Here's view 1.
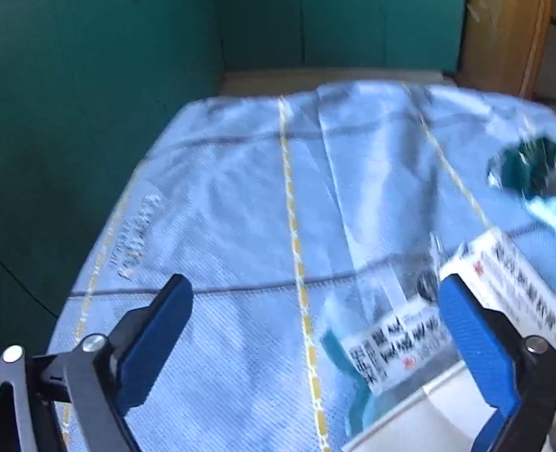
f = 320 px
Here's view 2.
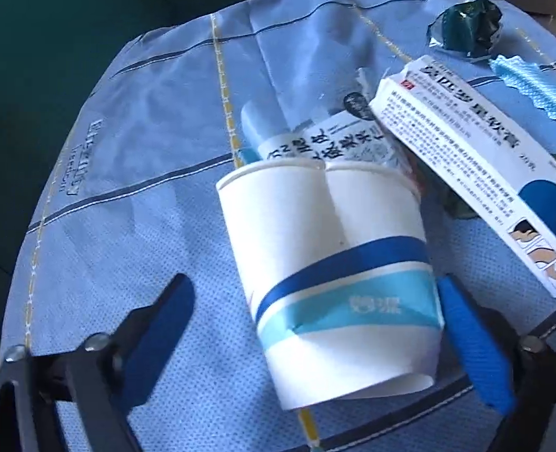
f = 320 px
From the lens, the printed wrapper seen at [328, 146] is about 0.133 m away.
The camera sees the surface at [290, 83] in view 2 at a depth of 0.227 m.
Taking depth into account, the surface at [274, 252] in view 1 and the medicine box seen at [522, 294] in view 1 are 0.164 m apart.
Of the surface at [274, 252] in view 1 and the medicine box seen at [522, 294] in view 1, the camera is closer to the medicine box seen at [522, 294] in view 1.
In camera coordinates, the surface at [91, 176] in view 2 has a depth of 0.214 m.
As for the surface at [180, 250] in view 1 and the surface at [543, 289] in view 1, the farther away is the surface at [180, 250] in view 1.
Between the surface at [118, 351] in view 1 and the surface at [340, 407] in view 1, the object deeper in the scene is the surface at [340, 407] in view 1.
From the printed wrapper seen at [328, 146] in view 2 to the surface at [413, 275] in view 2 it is 0.066 m.
